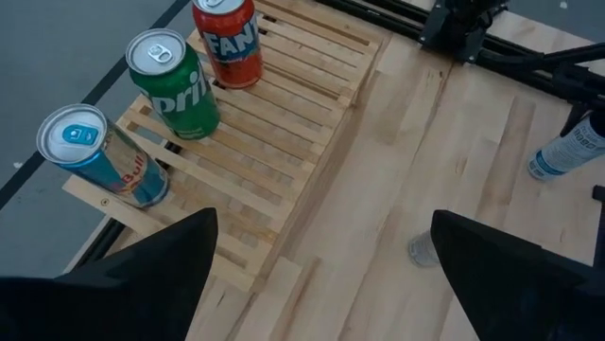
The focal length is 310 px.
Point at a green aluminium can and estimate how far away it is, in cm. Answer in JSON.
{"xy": [166, 74], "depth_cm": 27.3}
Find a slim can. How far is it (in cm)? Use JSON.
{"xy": [85, 145], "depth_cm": 23.2}
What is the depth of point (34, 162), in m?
1.402
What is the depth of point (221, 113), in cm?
39.3
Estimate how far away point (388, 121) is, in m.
0.594
